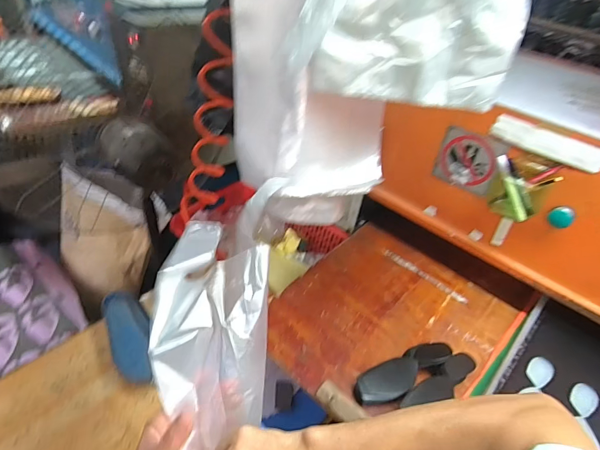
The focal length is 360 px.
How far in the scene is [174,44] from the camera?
99.1 cm

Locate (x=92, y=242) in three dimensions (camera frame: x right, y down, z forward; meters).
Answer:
(-0.887, 0.076, 1.526)

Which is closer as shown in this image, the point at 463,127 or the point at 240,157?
the point at 240,157

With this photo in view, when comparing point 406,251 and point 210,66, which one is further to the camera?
point 406,251

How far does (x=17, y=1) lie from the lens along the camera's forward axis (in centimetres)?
201.7

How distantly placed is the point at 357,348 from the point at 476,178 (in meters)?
0.449

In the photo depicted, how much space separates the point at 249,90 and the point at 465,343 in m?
0.684

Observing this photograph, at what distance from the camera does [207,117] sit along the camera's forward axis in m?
0.785

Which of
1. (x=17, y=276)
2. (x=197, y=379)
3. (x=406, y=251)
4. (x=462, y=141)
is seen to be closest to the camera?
(x=197, y=379)

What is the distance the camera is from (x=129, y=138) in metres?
0.875

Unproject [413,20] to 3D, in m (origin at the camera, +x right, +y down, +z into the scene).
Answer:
(0.136, -0.245, 0.426)

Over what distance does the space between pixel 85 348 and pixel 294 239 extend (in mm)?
641

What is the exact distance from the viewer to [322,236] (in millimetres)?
1140

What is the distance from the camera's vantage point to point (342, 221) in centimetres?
108.2

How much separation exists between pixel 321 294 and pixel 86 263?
120.8 centimetres

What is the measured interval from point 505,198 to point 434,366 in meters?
0.358

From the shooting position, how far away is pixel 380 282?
0.893 meters

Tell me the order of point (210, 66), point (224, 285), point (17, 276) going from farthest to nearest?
point (17, 276)
point (210, 66)
point (224, 285)

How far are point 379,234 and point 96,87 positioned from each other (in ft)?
4.591

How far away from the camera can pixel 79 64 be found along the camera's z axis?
1.735 m

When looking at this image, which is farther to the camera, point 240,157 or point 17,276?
point 17,276

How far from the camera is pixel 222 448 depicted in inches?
14.22

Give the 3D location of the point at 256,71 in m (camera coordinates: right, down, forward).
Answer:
(-0.066, -0.235, 0.545)
